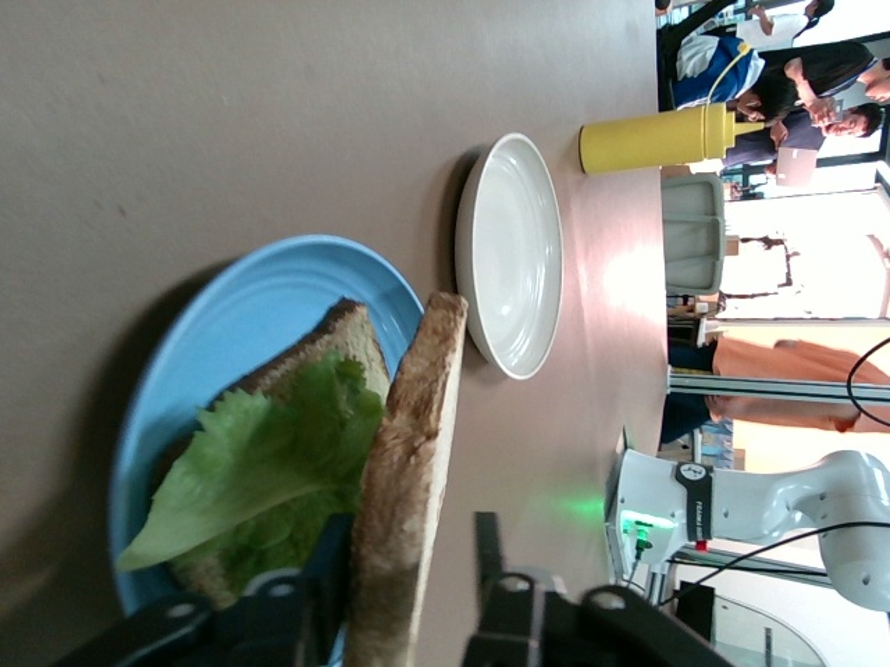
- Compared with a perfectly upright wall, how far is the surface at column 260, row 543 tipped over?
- 49 degrees
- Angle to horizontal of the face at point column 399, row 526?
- 54 degrees
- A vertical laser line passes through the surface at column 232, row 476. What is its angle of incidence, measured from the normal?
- 30 degrees
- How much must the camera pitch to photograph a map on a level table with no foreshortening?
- 61 degrees
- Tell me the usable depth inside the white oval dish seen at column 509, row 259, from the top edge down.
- 0.8 inches
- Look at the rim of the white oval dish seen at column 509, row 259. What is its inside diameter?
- 7.7 inches
